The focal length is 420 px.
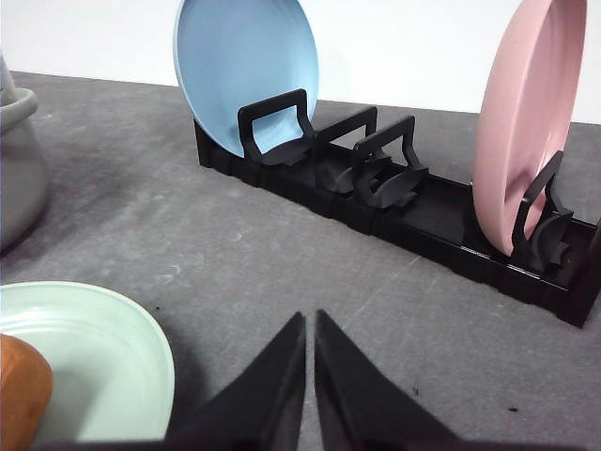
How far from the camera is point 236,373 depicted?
25.4 centimetres

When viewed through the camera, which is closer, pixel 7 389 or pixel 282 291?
pixel 7 389

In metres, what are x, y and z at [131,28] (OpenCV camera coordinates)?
(-0.305, -0.338, 0.738)

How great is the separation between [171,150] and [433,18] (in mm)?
418

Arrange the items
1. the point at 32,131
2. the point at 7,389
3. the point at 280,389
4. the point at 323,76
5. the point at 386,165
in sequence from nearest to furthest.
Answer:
the point at 280,389 → the point at 7,389 → the point at 32,131 → the point at 386,165 → the point at 323,76

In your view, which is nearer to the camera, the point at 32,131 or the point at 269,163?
the point at 32,131

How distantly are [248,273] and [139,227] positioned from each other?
4.78 inches

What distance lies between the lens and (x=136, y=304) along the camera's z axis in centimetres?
26.0

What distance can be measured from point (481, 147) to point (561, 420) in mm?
159

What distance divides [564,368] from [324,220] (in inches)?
8.61

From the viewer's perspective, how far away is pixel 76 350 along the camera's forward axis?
258 millimetres

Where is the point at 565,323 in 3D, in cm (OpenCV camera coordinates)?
(17.6, 6.8, 29.3)

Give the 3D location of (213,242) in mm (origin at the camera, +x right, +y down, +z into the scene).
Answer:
(-82, 16, 366)

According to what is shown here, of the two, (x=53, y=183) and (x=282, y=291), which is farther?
(x=53, y=183)

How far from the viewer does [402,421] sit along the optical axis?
0.234 feet

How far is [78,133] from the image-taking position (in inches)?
22.35

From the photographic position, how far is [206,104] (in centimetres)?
42.8

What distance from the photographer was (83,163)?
1.617 feet

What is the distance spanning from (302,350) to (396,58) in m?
0.642

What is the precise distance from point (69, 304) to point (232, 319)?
4.04 inches

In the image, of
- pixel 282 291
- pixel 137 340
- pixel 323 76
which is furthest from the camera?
pixel 323 76

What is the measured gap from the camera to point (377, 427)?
69mm

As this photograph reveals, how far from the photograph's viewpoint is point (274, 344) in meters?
0.102
